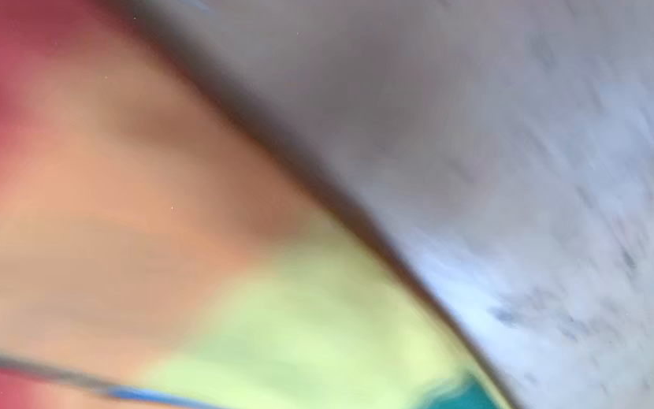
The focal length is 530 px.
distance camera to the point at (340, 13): 0.13 m
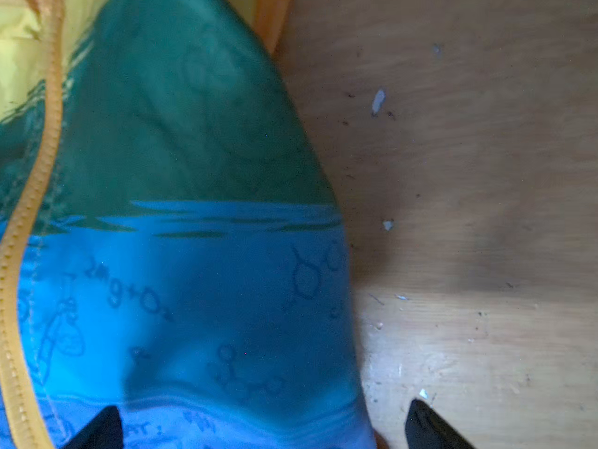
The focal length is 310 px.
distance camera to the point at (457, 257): 0.13 m
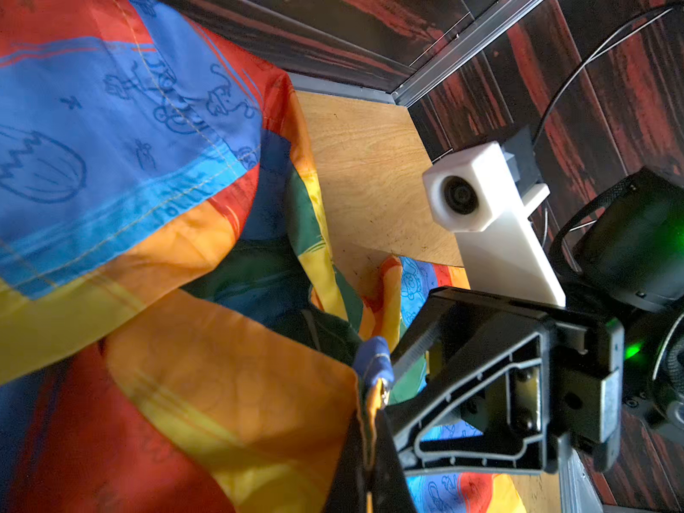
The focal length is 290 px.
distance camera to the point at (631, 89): 0.41 m
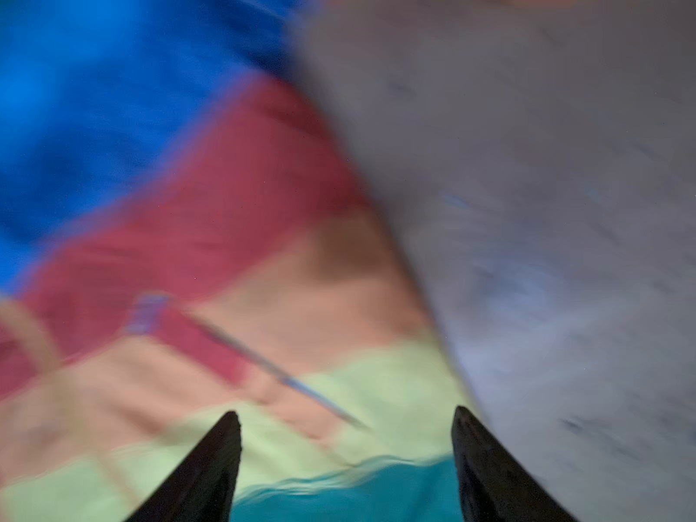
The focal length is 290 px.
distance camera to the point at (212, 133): 0.12 m
